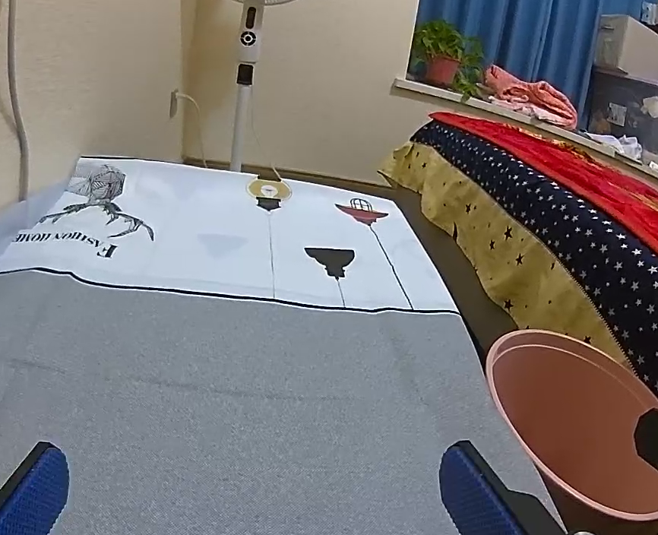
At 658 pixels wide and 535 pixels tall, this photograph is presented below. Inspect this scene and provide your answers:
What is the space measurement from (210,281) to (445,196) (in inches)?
28.14

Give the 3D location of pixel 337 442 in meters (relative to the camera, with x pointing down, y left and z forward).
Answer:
(0.110, -0.008, 0.282)

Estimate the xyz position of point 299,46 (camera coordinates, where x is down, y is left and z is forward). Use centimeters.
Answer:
(-78.3, 7.9, 152.8)

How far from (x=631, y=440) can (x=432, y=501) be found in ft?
1.08

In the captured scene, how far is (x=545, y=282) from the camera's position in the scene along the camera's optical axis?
63.6 cm

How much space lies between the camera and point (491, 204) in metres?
0.84

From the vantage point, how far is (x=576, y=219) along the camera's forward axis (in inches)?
23.82

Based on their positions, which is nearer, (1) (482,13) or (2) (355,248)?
(2) (355,248)

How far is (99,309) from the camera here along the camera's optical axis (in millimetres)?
350

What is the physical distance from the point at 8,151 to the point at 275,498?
0.43 meters

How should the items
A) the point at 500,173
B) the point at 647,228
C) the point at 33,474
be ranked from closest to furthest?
the point at 33,474 < the point at 647,228 < the point at 500,173

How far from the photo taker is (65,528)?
180 mm

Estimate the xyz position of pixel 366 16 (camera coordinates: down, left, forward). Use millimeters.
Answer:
(-902, -164, 1512)

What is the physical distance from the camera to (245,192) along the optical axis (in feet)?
2.09

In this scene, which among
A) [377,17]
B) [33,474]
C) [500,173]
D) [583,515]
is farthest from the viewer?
[377,17]

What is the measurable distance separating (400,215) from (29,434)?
0.56m

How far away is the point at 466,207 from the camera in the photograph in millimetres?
944

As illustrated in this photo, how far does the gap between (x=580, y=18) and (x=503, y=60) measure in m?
0.61

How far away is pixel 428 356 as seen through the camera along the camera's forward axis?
38.3cm

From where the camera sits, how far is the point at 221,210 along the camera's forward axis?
0.58 metres

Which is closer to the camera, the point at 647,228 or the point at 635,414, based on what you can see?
the point at 635,414

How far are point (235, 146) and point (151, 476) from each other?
1.36 m

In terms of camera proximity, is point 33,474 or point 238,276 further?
point 238,276
